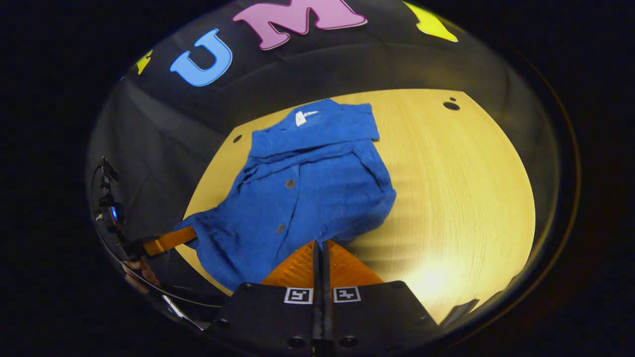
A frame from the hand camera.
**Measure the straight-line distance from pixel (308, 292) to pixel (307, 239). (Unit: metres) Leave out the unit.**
0.189

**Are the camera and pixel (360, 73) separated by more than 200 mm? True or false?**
true

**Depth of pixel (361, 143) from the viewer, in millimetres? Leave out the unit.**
318

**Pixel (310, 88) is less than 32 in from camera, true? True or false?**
true

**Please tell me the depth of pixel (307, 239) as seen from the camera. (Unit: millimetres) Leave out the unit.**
247

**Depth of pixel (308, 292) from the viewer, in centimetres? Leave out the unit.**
6.3

